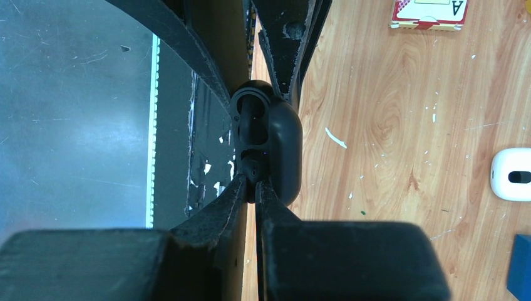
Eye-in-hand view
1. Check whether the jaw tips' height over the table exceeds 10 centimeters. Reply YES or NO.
YES
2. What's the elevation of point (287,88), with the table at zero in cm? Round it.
20 centimeters
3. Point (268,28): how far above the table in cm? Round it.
23 centimeters
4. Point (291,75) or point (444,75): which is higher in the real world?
Point (291,75)
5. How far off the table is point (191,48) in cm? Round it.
22 centimeters
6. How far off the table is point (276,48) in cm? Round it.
22 centimeters
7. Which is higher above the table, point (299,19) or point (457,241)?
Point (299,19)
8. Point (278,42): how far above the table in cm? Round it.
23 centimeters
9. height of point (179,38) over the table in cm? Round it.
23 centimeters
